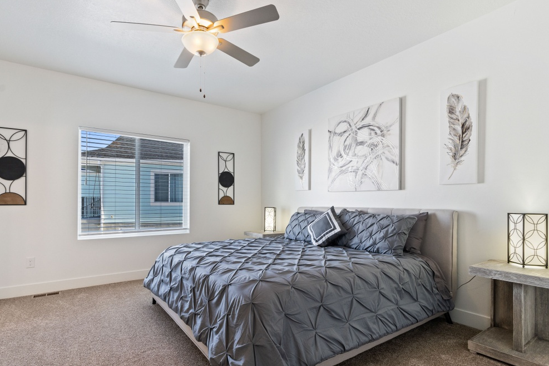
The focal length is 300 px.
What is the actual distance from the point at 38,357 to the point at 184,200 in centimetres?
283

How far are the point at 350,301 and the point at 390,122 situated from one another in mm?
2152

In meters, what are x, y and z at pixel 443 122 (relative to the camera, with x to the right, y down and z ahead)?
(1.56, -0.55, 2.90)

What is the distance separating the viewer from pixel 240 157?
16.9ft

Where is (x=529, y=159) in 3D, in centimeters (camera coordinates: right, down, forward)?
(194, -17, 239)

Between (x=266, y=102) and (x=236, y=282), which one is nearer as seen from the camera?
(x=236, y=282)

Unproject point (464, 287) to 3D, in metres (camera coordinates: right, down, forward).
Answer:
(1.68, 0.93, 2.69)

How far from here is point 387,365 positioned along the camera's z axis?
1960 mm

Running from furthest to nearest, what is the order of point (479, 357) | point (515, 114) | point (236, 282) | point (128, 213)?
point (128, 213)
point (515, 114)
point (479, 357)
point (236, 282)

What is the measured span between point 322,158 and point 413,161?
1.28 m

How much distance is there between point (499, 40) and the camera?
8.52 ft

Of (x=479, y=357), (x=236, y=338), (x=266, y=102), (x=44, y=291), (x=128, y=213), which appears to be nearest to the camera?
(x=236, y=338)

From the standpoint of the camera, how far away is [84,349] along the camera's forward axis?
2084 millimetres

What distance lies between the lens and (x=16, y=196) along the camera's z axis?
3.28 metres

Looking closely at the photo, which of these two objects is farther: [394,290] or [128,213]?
[128,213]

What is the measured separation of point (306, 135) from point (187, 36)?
7.97 ft

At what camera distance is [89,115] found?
3.81 metres

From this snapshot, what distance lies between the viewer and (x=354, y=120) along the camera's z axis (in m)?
3.70

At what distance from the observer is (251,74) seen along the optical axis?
3.76 meters

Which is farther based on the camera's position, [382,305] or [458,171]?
[458,171]

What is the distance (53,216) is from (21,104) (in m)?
1.33

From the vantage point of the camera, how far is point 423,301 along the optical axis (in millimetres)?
2349

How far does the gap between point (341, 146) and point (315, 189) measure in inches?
29.2
